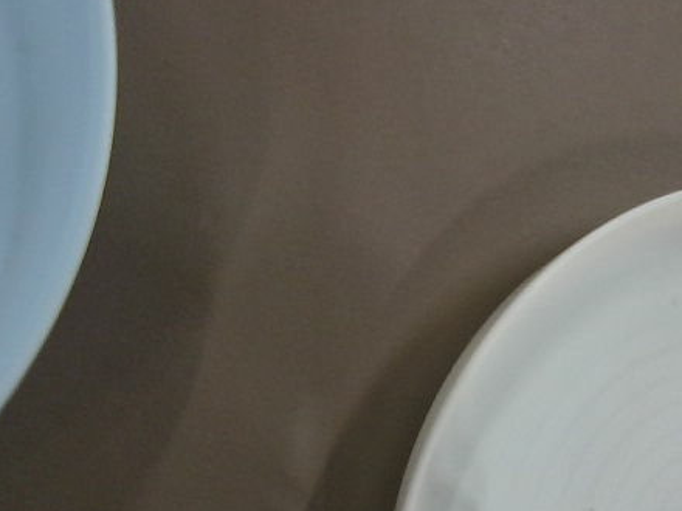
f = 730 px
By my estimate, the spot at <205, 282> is 14.3 cm from the camera.
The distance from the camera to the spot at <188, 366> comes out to 14.2 cm.
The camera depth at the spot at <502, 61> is 16.3 cm.
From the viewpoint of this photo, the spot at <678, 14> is 17.7 cm away.
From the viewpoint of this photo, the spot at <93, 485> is 13.7 cm away.
